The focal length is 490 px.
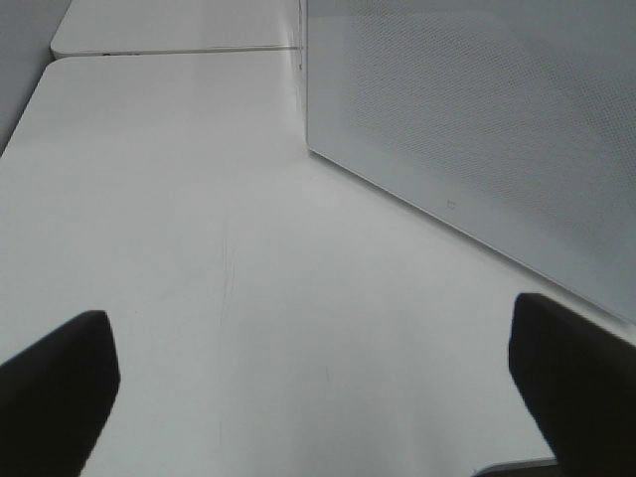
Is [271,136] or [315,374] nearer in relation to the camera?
[315,374]

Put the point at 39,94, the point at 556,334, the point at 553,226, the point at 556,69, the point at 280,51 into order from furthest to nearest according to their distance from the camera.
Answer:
the point at 280,51 → the point at 39,94 → the point at 553,226 → the point at 556,69 → the point at 556,334

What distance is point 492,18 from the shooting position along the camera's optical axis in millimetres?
303

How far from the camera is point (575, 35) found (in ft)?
0.887

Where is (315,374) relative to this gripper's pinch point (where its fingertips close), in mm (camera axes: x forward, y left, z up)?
(260, 0, -90)

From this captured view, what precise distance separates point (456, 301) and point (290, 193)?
0.198 metres

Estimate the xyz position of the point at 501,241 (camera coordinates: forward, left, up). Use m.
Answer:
(0.396, -0.149, -0.020)

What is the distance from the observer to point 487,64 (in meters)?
0.321

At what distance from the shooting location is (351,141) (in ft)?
1.567

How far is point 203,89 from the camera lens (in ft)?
2.098

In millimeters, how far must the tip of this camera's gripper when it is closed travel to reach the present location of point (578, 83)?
244

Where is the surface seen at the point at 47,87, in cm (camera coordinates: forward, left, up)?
(64.4, 35.0, 16.8)

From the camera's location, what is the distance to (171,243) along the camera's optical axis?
1.535ft

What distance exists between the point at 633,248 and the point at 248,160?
372mm

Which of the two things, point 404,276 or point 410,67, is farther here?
point 404,276

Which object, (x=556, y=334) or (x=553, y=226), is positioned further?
(x=553, y=226)

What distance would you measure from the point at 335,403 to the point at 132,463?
0.146m

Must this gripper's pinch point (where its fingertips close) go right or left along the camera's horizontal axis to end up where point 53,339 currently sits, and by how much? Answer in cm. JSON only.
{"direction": "left", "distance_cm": 5.3}

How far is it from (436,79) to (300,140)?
0.776ft

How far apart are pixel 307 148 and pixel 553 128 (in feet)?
0.981

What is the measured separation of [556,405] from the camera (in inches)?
4.08

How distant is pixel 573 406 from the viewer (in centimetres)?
9.7

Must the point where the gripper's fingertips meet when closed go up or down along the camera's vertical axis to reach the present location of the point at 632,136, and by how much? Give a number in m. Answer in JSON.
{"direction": "up", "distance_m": 0.076}

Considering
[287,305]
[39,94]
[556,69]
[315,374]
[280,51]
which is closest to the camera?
[556,69]

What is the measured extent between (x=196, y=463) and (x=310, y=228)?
225 millimetres

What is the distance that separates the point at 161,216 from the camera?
1.615ft

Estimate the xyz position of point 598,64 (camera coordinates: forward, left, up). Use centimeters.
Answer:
(26.8, -15.3, 8.3)
